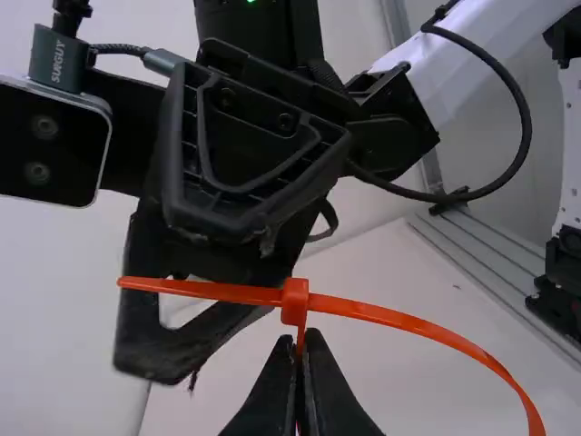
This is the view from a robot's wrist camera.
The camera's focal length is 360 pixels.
<question>Is point (182, 421) further away from the camera than point (297, 285)? (yes/no)</question>
<answer>yes</answer>
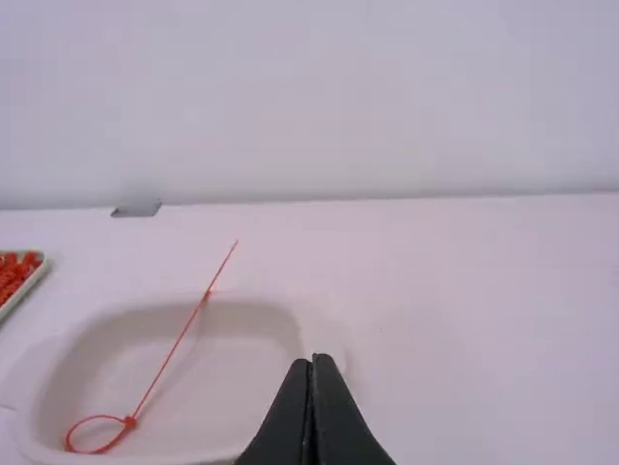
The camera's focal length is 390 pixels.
<question>Is the white dish at (252, 335) further away from the camera than point (51, 167)? (yes/no)</question>
<answer>no</answer>
